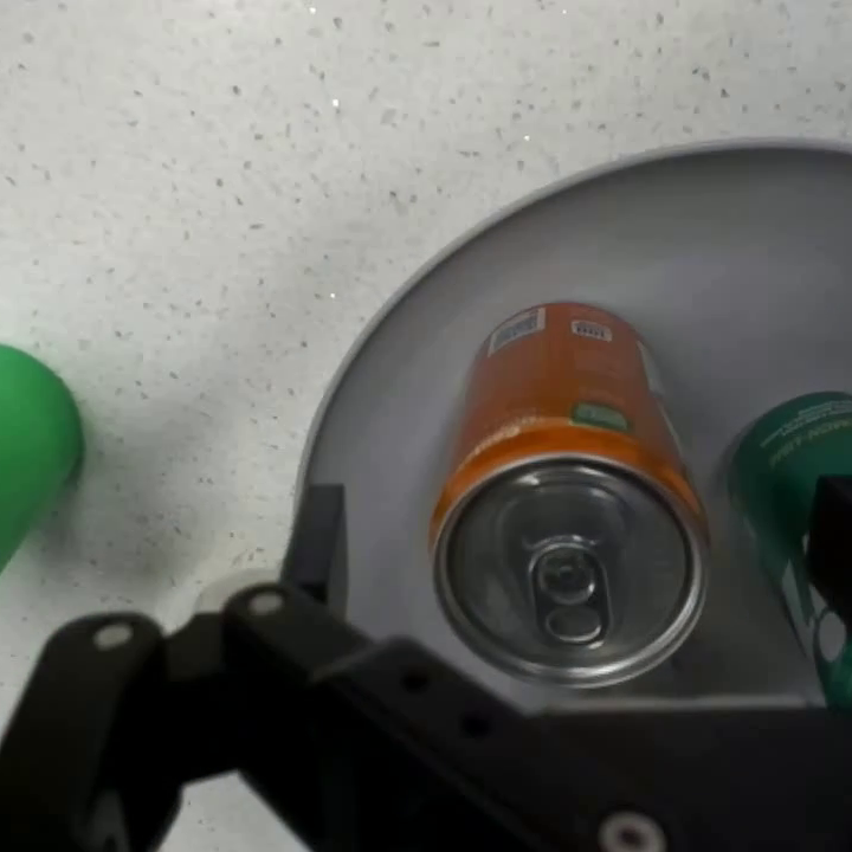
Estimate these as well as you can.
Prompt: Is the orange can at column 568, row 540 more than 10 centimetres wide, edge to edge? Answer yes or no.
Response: no

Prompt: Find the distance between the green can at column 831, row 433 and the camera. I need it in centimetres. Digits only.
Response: 23.2

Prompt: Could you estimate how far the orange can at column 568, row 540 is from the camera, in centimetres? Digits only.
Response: 17.0

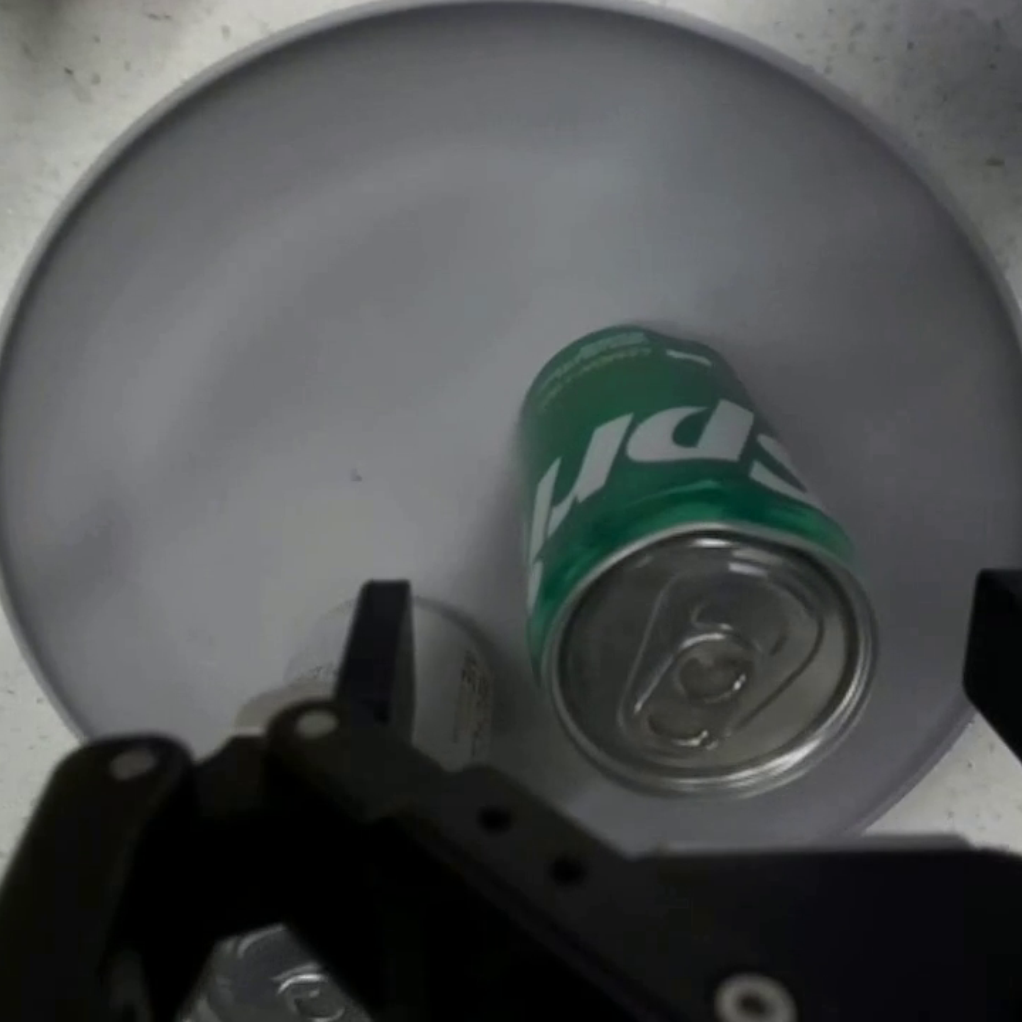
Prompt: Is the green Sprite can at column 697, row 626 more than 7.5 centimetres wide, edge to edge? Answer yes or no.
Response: no

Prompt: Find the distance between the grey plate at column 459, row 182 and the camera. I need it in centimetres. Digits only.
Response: 23.3

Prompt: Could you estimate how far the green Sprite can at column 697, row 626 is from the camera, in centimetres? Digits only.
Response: 16.1

